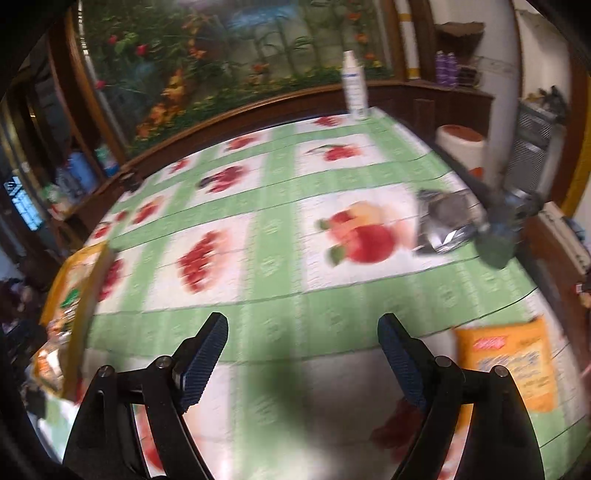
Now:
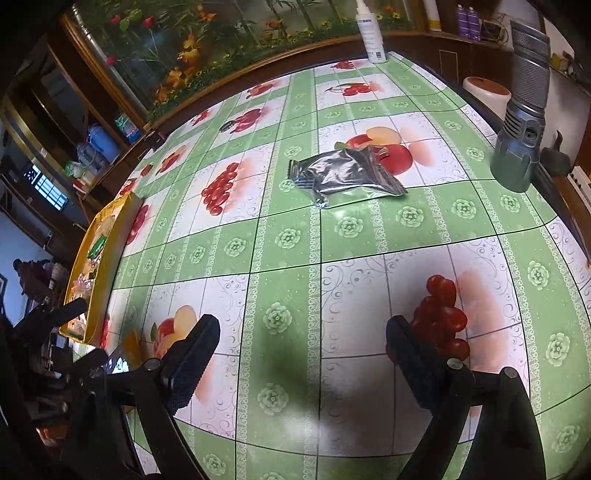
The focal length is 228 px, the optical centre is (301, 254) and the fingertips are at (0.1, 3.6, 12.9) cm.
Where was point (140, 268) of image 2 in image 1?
[115, 333]
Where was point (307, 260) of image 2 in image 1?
[292, 354]
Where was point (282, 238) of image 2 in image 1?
[266, 329]
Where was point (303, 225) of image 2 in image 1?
[287, 316]
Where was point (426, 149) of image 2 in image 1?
[411, 229]
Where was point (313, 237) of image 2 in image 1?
[297, 330]
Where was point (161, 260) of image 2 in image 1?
[137, 330]
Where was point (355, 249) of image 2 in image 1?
[340, 343]
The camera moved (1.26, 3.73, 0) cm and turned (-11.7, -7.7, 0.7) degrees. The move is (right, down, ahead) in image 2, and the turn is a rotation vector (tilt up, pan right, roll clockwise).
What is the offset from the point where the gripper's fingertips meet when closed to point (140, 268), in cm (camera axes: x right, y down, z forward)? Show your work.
Match in image 1: (115, 333)
Lens distortion: too large to triangulate
Estimated depth ~ 25.3 cm
Right of the camera ~ -21.9 cm
Down from the camera ~ 2.0 cm
From the fingertips = (right, down, depth) - fingertips = (-21.9, 2.0, 25.3) - (0.1, 3.6, 12.9) = (-22.0, -1.6, 12.4) cm
Between the fingers? no
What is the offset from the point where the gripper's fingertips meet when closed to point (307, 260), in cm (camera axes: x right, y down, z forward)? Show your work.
Match in image 1: (292, 354)
Lens distortion: too large to triangulate
Estimated depth ~ 17.1 cm
Right of the camera = (x - centre x) * depth / focal length = (307 - 301) * 17.1 / 228 = 0.5 cm
Down from the camera = (y - centre y) * depth / focal length = (260 - 254) * 17.1 / 228 = 0.5 cm
From the fingertips = (right, down, depth) - fingertips = (0.5, 0.5, 17.1) - (0.1, 3.6, 12.9) = (0.4, -3.1, 4.2) cm
Between the fingers? no
